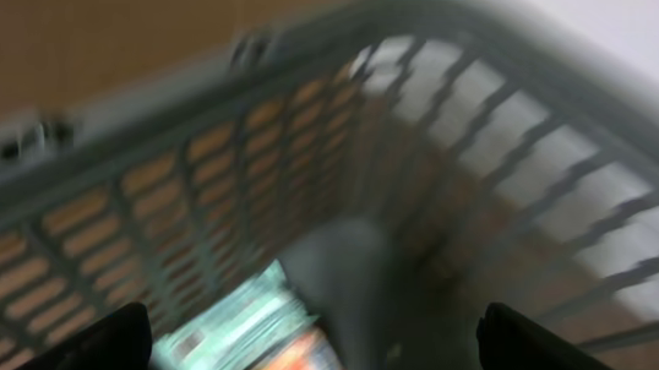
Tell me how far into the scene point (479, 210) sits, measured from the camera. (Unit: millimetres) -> 330 millimetres
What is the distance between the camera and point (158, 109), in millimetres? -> 175 millimetres
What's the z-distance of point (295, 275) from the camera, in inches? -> 15.4 inches
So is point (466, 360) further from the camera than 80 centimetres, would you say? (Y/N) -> N
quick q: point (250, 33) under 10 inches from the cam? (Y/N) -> Y
